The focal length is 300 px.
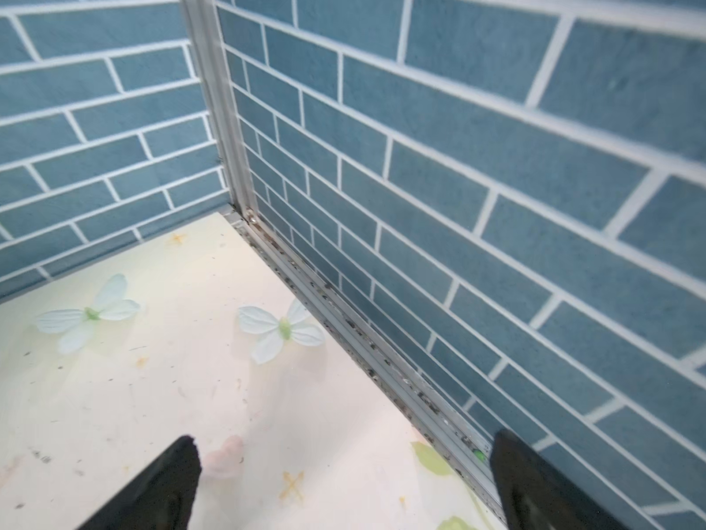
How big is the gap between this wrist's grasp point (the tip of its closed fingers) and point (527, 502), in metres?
0.052

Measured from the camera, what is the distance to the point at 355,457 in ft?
0.922

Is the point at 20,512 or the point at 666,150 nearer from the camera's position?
the point at 666,150

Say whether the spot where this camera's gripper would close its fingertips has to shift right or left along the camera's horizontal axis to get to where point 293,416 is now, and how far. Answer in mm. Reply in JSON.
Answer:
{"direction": "left", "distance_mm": 58}

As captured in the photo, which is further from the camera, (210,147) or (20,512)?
(210,147)

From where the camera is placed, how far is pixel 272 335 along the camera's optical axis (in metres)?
0.362

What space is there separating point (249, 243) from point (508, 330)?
15.67 inches

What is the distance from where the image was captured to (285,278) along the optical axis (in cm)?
45.3

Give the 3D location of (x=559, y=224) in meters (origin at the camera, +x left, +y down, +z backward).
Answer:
(-0.121, -0.022, -0.184)

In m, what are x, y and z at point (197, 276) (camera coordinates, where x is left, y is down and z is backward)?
(0.225, 0.016, -0.415)

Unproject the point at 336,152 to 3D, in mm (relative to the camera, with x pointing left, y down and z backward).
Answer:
(18, -110, -316)

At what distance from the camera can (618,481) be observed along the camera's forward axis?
0.751 feet

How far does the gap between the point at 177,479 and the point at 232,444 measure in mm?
238

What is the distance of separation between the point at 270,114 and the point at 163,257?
0.828ft

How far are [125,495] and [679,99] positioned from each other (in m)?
0.228

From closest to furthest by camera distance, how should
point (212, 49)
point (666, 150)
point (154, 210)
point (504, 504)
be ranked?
point (504, 504) < point (666, 150) < point (212, 49) < point (154, 210)

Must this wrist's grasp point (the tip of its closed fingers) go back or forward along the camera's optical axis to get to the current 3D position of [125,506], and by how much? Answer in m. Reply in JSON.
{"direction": "back", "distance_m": 0.032}

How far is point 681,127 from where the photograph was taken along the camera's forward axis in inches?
5.31

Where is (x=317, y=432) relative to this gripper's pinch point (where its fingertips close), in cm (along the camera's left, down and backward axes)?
(3.2, 10.3, -20.0)

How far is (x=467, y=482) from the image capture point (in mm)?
285

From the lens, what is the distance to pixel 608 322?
0.612ft

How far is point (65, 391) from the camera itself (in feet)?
0.975

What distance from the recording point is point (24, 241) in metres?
0.370

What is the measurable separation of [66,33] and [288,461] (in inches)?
18.69

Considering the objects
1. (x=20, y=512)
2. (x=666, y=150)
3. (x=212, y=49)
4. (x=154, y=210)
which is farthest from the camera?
(x=154, y=210)

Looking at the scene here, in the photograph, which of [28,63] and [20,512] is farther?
[28,63]

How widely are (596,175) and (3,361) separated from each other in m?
0.564
